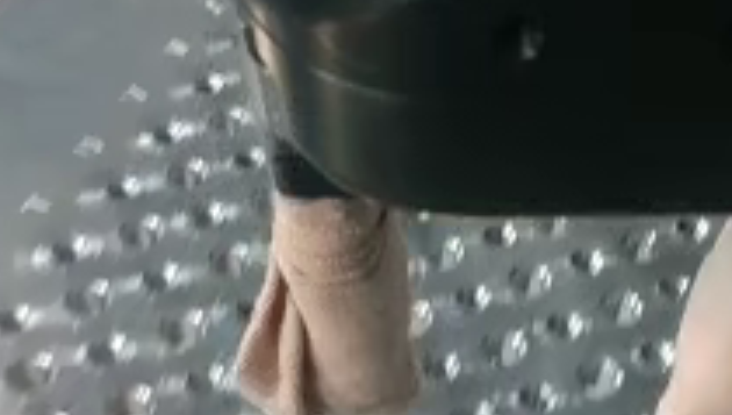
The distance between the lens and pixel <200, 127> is 25.5 cm.
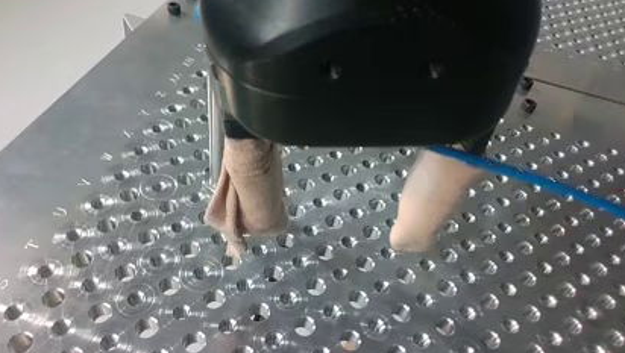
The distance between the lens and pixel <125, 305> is 19.0 cm.
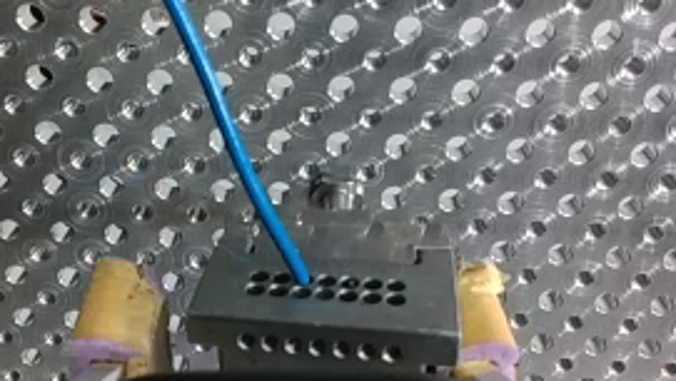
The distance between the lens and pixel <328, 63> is 25.0 cm.
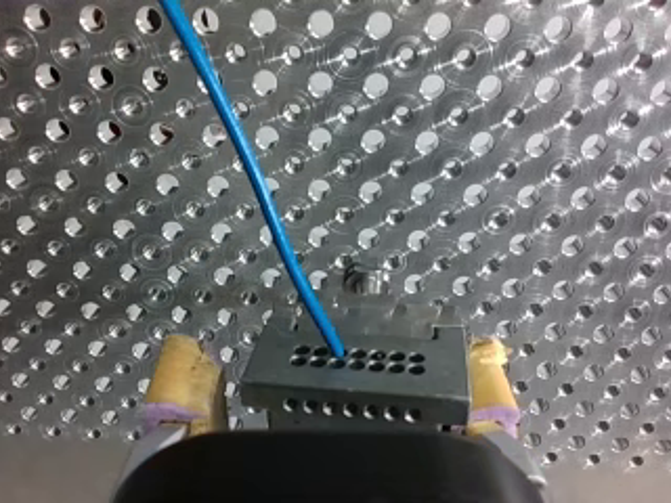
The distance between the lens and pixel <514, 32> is 22.7 cm.
